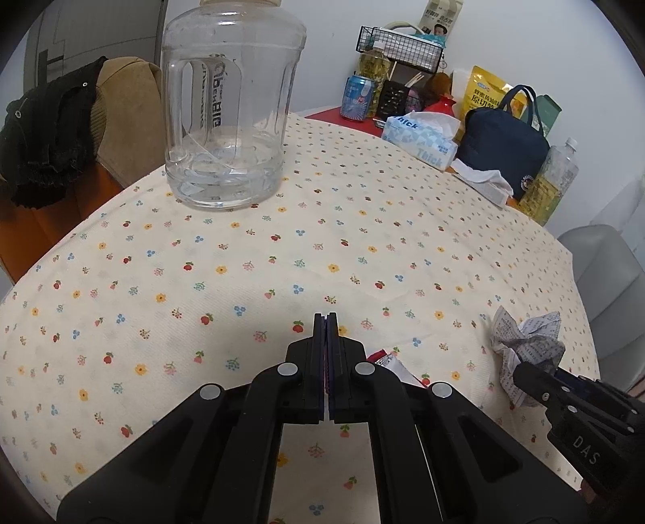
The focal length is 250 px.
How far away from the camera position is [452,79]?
0.580m

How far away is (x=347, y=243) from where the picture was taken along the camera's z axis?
0.679ft

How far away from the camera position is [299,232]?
0.672 feet

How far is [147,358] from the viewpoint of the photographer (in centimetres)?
10.7

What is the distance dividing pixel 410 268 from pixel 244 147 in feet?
0.567

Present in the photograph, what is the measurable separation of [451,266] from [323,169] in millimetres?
187

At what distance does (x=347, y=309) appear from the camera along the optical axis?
16.3cm

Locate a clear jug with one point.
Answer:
(230, 108)

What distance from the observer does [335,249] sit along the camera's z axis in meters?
0.199

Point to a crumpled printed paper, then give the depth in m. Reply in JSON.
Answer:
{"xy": [525, 342], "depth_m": 0.123}

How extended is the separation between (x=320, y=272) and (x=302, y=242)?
0.032m

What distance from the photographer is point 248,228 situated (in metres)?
0.196

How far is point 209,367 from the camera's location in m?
0.116

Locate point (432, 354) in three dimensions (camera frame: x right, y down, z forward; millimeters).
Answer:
(76, 66, 149)

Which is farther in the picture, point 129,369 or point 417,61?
point 417,61

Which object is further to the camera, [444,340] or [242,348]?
[444,340]

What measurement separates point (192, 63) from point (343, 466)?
26.2 centimetres

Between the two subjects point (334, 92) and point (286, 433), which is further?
point (334, 92)

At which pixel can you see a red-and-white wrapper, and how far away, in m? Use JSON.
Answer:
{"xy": [397, 365], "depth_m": 0.136}

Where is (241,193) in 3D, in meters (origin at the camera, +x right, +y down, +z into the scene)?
(-0.070, -0.057, 0.204)
